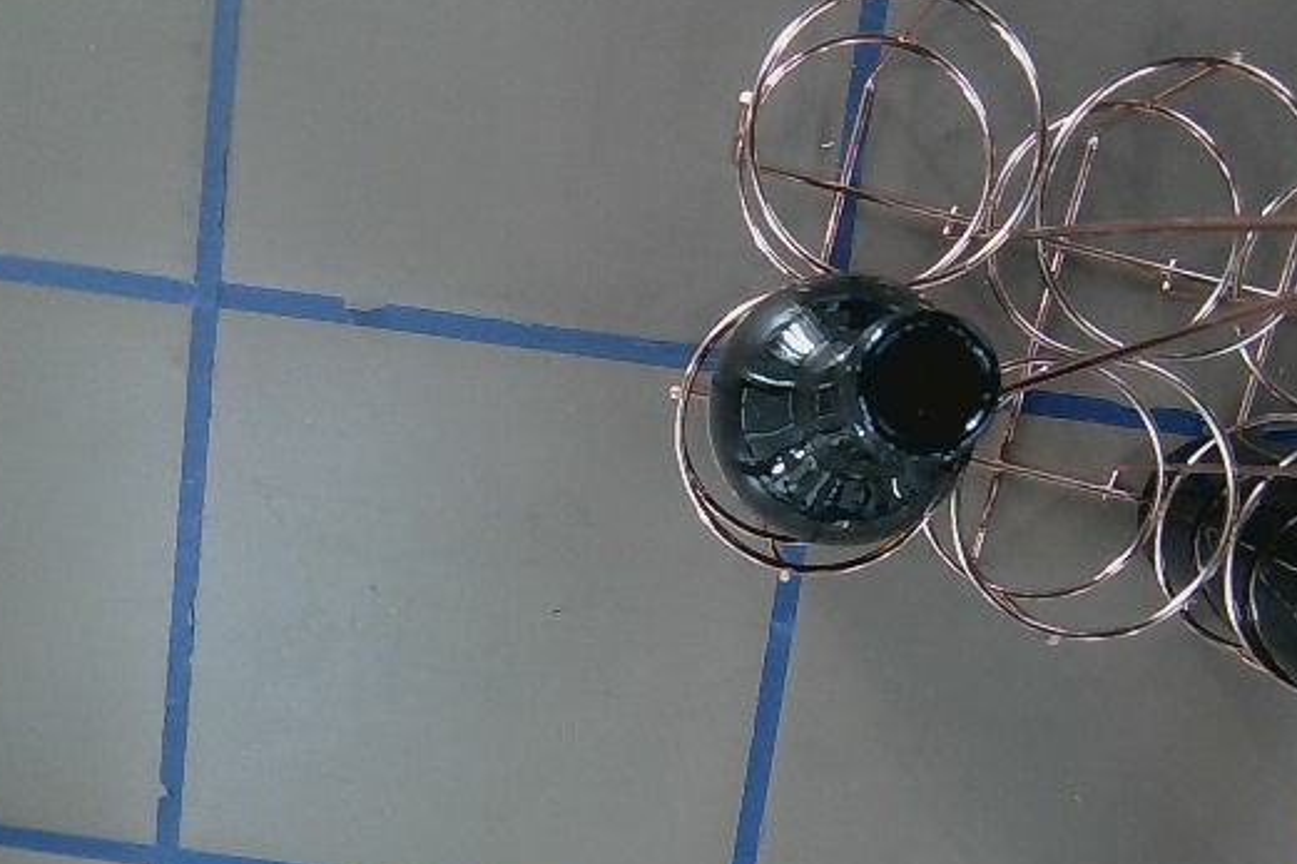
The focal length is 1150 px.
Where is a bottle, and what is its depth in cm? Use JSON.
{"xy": [855, 399], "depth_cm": 20.5}
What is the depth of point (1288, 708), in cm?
47.4
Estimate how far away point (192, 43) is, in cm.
43.8
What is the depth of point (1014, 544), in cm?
46.3
